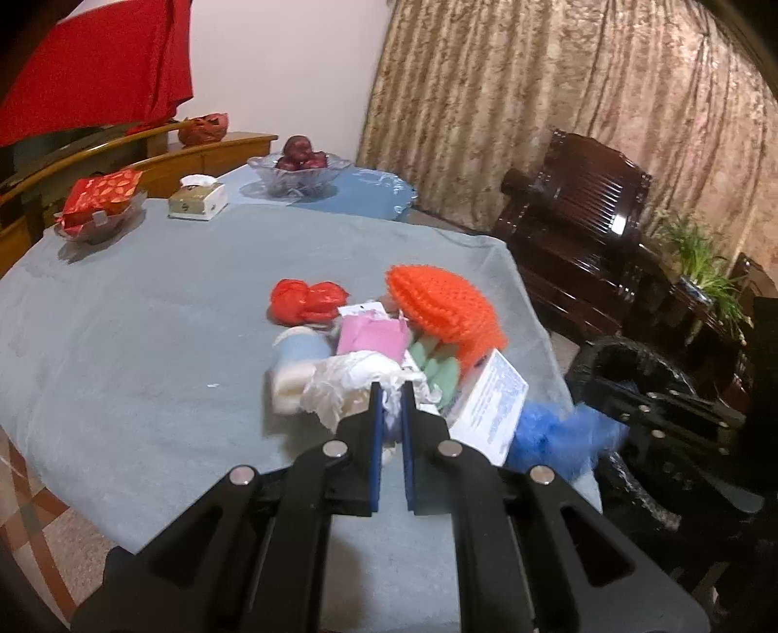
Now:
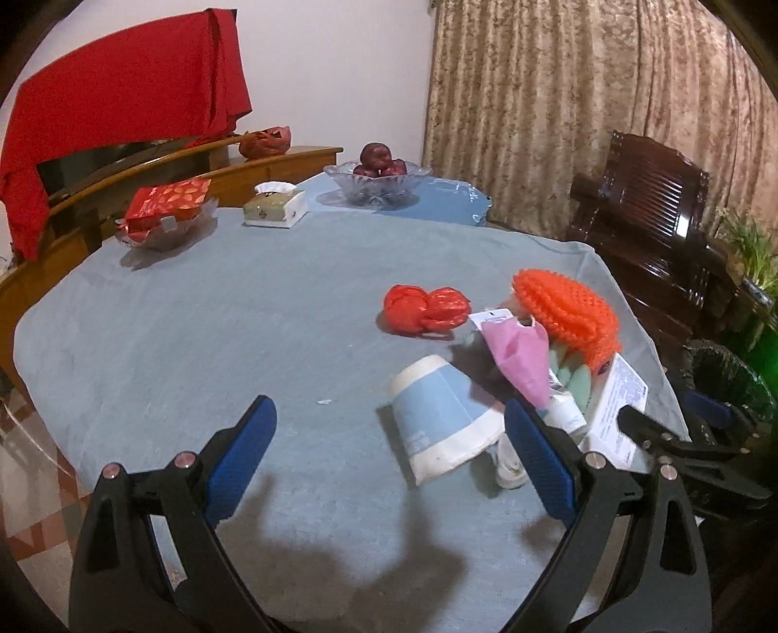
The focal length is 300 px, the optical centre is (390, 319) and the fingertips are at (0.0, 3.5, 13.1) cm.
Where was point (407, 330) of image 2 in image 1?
[290, 322]
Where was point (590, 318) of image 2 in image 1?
[453, 311]
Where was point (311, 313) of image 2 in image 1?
[215, 305]
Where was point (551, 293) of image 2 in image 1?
[418, 288]
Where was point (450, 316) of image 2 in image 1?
[326, 308]
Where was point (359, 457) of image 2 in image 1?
[239, 435]
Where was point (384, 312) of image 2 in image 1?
[272, 305]
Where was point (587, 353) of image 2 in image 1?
[458, 346]
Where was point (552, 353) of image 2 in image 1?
[418, 345]
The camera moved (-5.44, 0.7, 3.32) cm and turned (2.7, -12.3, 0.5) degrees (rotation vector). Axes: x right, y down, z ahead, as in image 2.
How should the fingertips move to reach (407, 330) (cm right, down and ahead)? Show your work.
Same point in image 1: (290, 322)
Lens distortion: too large to triangulate
Depth ≈ 30.0 cm
Right of the camera = (x − centre x) × depth / focal length = (407 − 390) × 30.0 / 300 = 1.7 cm
Down from the camera = (y − centre y) × depth / focal length = (330 − 319) × 30.0 / 300 = 1.1 cm
Offset = (right, down, depth) − fingertips = (1.7, 1.1, 30.0) − (0.0, 3.5, 13.1) = (1.7, -2.4, 16.9) cm
If I closed now, would that point be between the fingertips? no
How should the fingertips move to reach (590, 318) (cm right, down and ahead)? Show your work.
Same point in image 1: (453, 311)
Lens distortion: too large to triangulate
Depth ≈ 21.7 cm
Right of the camera ≈ 17.2 cm
Down from the camera ≈ -0.1 cm
Offset = (right, down, depth) − fingertips = (17.2, -0.1, 21.7) − (0.0, 3.5, 13.1) = (17.2, -3.6, 8.6) cm
If I closed now, would that point be between the fingertips? no
